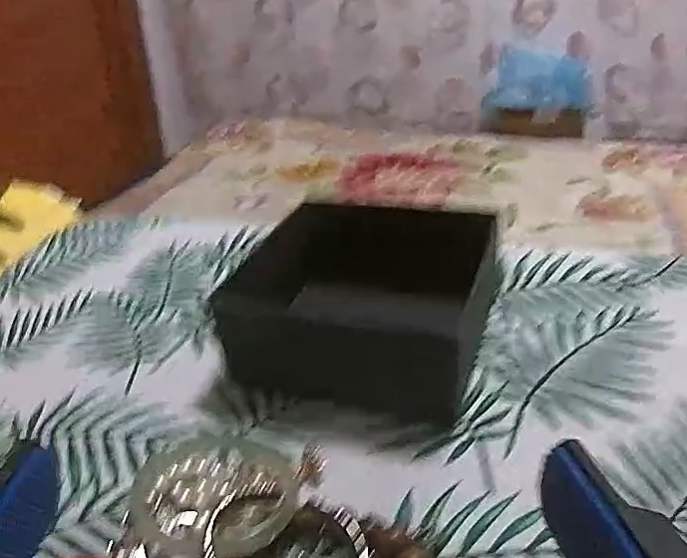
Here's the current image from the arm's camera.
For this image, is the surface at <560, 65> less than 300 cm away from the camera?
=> yes
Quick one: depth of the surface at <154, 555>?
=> The depth at the surface at <154, 555> is 21.9 cm.
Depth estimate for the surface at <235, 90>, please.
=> The z-distance from the camera to the surface at <235, 90> is 234.9 cm.
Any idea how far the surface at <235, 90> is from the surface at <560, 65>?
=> Straight-line distance, the surface at <235, 90> to the surface at <560, 65>: 125.0 cm.
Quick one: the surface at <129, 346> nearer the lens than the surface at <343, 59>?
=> yes
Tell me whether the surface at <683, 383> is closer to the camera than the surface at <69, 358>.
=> yes
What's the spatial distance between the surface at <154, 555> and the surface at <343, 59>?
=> Measured in 3D, the distance from the surface at <154, 555> to the surface at <343, 59> is 217.0 cm.
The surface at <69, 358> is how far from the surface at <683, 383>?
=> The distance separating the surface at <683, 383> and the surface at <69, 358> is roughly 36.8 cm.
